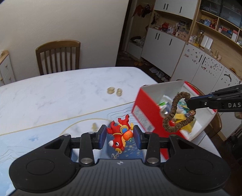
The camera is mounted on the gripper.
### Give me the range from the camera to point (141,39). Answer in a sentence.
Measured from the camera, point (141,39) is 2597 mm away.

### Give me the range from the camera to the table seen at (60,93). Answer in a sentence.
Measured from the camera, the table seen at (60,93) is 402 mm away.

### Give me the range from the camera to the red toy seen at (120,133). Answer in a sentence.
Measured from the camera, the red toy seen at (120,133) is 149 mm away.

